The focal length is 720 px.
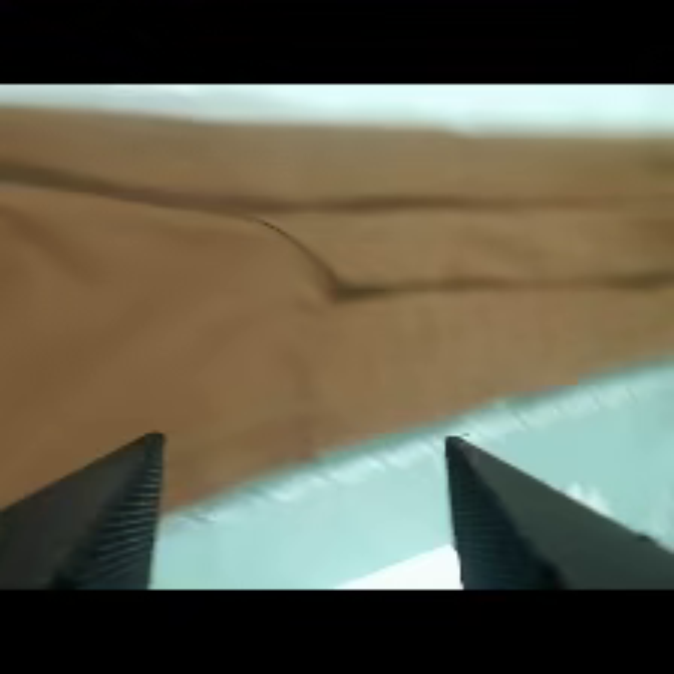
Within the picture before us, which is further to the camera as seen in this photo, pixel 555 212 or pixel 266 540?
pixel 555 212

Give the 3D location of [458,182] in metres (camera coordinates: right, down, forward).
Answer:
(0.078, -0.090, 0.388)

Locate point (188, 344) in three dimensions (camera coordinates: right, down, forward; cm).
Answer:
(-5.5, -0.2, 31.3)

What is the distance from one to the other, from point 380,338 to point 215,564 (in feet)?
0.448

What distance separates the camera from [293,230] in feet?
1.103

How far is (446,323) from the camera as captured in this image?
394 mm

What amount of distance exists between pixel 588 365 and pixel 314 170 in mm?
235

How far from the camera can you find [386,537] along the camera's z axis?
383 mm

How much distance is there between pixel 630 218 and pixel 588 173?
0.052 m

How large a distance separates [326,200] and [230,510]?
15.2 centimetres

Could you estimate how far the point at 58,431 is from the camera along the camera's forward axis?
0.286 metres

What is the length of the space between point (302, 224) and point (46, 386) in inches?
5.33

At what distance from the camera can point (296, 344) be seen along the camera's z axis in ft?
1.126

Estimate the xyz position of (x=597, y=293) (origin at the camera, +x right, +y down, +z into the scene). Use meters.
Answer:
(0.181, -0.035, 0.462)

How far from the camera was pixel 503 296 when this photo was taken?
16.37 inches

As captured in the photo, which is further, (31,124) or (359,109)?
(359,109)

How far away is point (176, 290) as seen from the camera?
0.308m

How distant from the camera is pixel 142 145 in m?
0.296

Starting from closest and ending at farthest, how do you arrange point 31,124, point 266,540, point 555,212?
point 31,124, point 266,540, point 555,212

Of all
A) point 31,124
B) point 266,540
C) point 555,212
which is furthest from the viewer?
point 555,212

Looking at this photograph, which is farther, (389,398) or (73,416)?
(389,398)

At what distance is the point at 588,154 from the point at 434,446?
207 millimetres

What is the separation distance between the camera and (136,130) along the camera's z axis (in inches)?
11.60
